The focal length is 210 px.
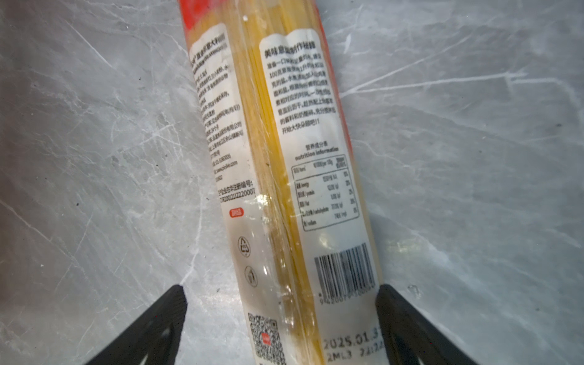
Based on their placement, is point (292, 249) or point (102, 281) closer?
point (292, 249)

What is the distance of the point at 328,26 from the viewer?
0.130 m

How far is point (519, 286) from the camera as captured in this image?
115 millimetres

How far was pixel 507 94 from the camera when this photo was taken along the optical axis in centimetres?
11.5

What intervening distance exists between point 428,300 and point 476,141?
8.7 centimetres

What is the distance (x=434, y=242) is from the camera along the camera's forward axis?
121 mm

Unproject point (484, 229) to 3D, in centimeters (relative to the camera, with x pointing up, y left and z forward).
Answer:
(-2.3, -10.4, 11.7)

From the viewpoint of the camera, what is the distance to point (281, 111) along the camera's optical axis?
0.336ft

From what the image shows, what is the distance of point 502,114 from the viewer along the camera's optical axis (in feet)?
0.378

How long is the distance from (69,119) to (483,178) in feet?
0.973

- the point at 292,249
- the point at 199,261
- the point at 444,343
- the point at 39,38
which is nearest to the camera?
the point at 444,343

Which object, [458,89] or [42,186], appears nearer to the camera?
[458,89]

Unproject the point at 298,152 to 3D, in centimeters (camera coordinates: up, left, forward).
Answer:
(1.4, -0.3, 10.1)

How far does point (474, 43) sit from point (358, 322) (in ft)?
0.497

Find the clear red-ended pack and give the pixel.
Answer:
(283, 158)

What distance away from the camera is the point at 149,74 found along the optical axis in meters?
0.151

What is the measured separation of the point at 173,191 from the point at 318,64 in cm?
12.5

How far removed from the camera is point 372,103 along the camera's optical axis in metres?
0.126
